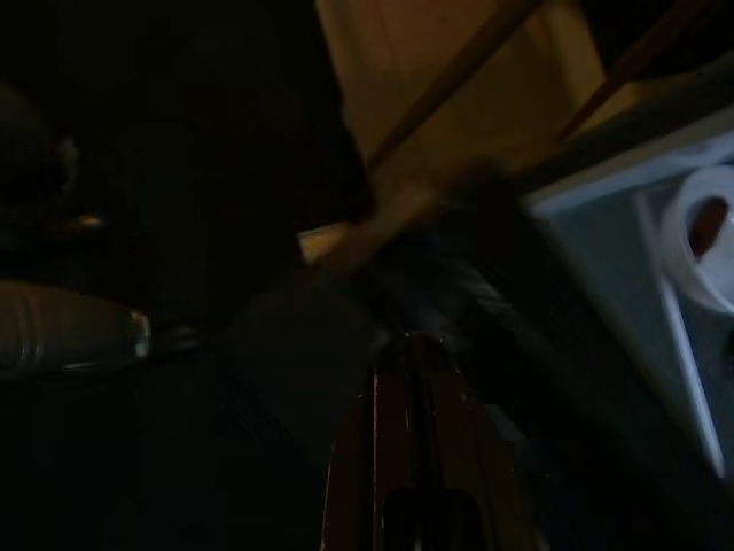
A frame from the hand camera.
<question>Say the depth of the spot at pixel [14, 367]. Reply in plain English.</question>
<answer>Somewhere near 18.4 inches.</answer>
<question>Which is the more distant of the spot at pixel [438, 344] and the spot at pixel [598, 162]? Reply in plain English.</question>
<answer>Farther: the spot at pixel [598, 162]</answer>
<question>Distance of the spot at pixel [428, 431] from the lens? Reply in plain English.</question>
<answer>Around 3.0 inches.</answer>
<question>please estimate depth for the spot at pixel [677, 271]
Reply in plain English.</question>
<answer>It's about 17.3 inches away.</answer>
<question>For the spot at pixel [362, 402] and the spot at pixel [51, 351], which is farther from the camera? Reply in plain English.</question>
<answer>The spot at pixel [51, 351] is the farther one.</answer>
